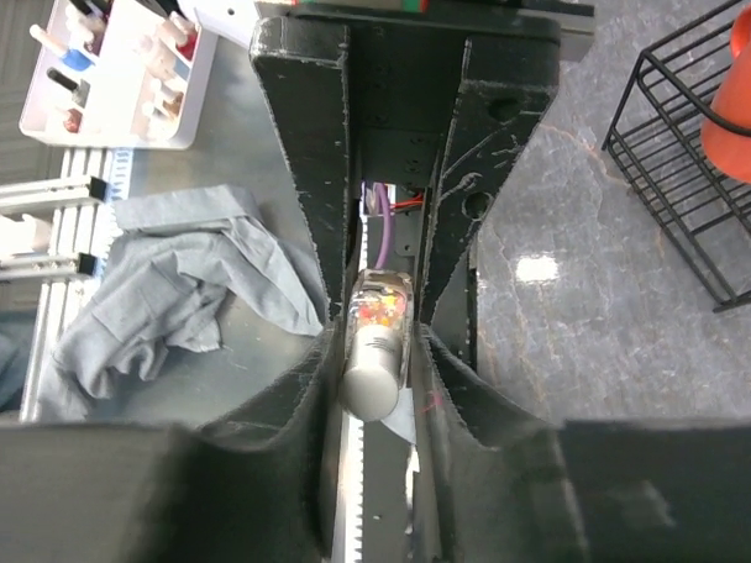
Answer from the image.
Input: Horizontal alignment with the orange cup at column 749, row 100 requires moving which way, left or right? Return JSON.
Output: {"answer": "right"}
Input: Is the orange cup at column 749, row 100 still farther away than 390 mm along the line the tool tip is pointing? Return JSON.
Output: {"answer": false}
